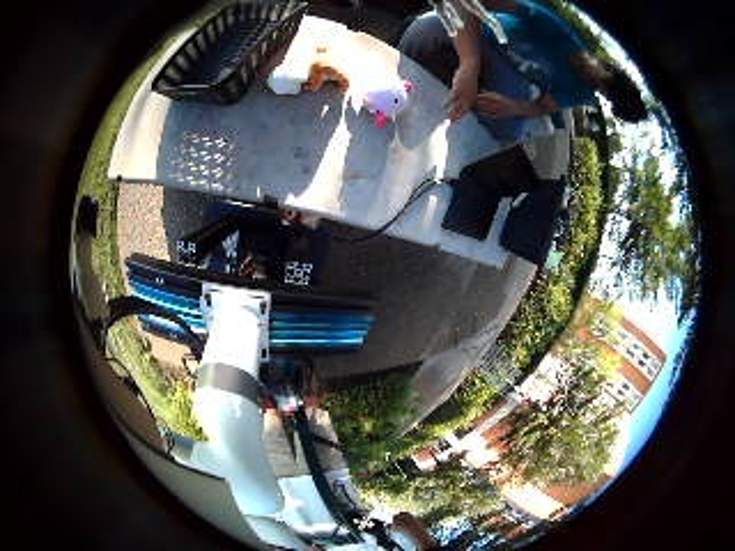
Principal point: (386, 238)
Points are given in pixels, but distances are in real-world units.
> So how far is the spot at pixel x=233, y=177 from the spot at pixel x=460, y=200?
74.7 cm
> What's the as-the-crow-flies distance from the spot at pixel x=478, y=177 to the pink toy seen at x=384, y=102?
49.1 cm
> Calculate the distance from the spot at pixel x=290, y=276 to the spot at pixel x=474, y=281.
203.5 cm
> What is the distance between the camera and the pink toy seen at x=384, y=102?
32.4 cm
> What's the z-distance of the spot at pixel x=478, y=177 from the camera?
61.7 cm
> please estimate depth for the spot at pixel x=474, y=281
188.5 cm
